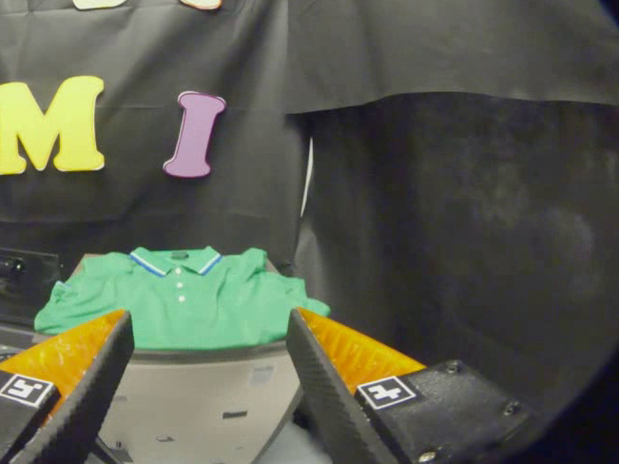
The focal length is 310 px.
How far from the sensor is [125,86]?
24.61 inches

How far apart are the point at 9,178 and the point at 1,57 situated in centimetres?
44.1

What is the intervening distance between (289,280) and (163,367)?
25.4 centimetres

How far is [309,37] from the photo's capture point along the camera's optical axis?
637 mm

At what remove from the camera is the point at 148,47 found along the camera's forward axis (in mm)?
606

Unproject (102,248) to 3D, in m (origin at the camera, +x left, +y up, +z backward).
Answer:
(0.608, -0.076, -0.766)

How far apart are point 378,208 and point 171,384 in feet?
1.876

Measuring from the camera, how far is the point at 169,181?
79.8 centimetres

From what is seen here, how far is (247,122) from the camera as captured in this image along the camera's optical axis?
83.2 cm

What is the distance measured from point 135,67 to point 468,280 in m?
0.985

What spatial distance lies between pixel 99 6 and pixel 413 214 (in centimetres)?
104.1

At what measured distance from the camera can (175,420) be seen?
371 millimetres

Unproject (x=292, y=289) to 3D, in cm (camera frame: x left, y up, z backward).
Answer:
(2.3, -10.2, -47.2)

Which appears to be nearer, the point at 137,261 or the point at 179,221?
the point at 137,261

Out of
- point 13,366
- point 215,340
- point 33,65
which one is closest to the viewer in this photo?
point 13,366

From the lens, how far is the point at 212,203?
887 millimetres

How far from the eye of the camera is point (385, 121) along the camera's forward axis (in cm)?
60.7

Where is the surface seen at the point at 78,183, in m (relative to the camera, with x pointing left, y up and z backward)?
(0.631, 0.144, -0.662)

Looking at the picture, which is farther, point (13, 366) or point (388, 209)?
point (388, 209)

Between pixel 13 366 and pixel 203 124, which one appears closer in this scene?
pixel 13 366

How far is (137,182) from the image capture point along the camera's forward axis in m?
0.751

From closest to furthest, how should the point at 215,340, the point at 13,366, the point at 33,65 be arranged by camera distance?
1. the point at 13,366
2. the point at 215,340
3. the point at 33,65

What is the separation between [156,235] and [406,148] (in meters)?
0.735
